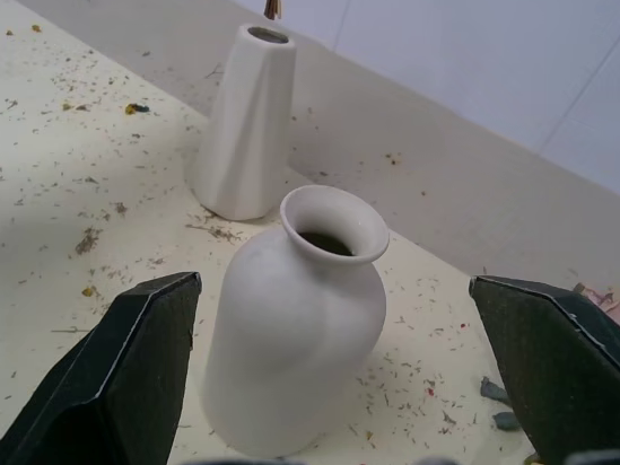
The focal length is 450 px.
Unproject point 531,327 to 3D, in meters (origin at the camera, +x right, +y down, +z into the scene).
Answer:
(0.040, 0.017, 0.081)

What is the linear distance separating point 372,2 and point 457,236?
46.4cm

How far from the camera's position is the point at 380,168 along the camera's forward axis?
52.0 cm

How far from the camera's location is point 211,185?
1.171ft

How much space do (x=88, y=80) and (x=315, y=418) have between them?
0.44m

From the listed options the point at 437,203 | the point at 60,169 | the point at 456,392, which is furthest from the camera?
the point at 437,203

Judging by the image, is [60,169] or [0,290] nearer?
[0,290]

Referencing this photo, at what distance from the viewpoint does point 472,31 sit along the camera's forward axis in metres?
0.67

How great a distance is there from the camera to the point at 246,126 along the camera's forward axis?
0.33 metres

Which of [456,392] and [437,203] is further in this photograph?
[437,203]

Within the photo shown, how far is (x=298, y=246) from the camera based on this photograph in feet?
0.55

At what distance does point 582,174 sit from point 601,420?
720 millimetres

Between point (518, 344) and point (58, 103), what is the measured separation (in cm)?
47.4

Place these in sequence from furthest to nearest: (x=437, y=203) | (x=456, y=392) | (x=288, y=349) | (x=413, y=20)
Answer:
(x=413, y=20) > (x=437, y=203) > (x=456, y=392) > (x=288, y=349)

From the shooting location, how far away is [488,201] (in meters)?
0.54

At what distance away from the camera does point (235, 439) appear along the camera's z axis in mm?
229

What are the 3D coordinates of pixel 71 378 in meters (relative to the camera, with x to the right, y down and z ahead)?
(-0.033, 0.020, 0.060)

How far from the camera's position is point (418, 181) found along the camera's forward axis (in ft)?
1.72

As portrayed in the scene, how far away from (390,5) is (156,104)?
0.43m

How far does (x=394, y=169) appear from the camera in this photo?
1.732 ft

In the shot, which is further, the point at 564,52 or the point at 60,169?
the point at 564,52

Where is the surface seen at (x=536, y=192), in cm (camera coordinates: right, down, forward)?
(30.1, -5.3, 59.6)

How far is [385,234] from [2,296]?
233 mm
